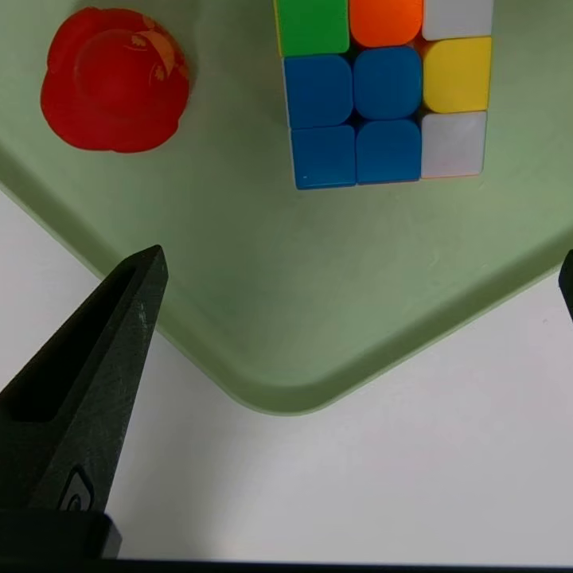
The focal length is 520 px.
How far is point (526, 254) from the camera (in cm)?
22.6
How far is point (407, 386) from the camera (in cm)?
26.2
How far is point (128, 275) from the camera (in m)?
0.107
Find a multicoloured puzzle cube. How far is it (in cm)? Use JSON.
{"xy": [388, 58], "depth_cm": 13.5}
